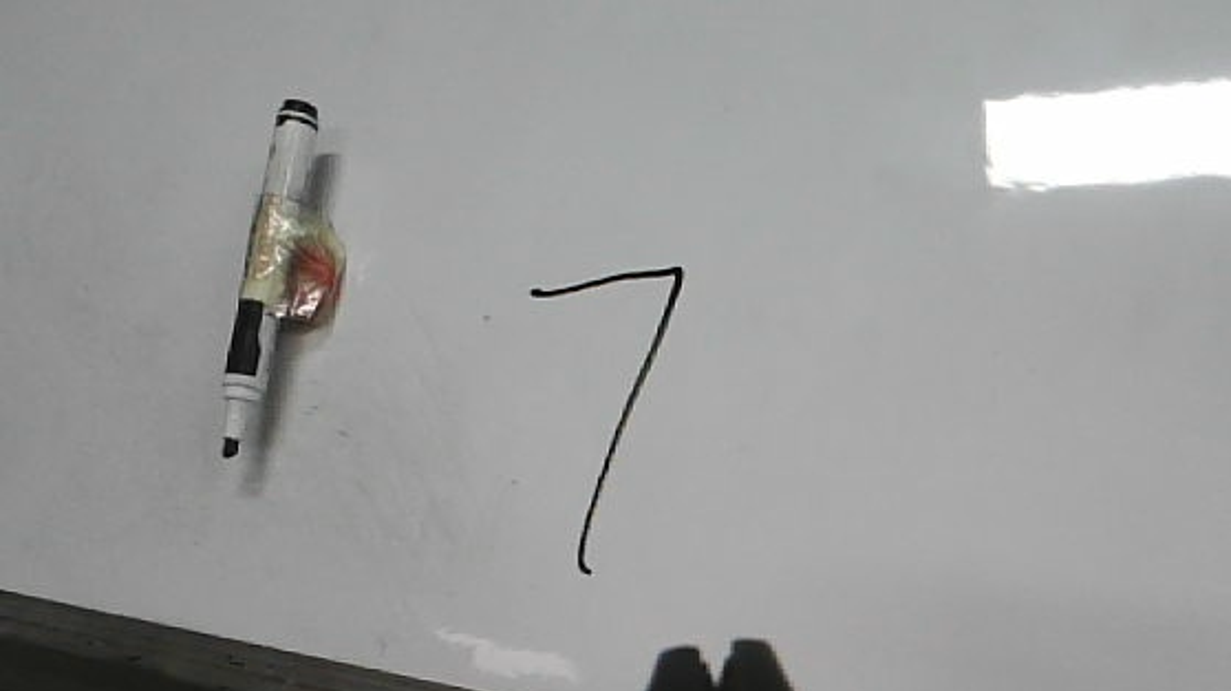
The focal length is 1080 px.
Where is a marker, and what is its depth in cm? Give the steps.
Pixel: (296, 124)
Edge pixels: (229, 458), (301, 101)
Apparent span = √((301 - 229)² + (458 - 101)²) = 364 px
Real span ≈ 13.9 cm
Depth = focal length · real span / apparent span = 1080 · 13.9 / 364 = 41.2 cm
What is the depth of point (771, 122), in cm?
37.0
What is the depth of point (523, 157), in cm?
40.9
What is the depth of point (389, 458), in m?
0.40
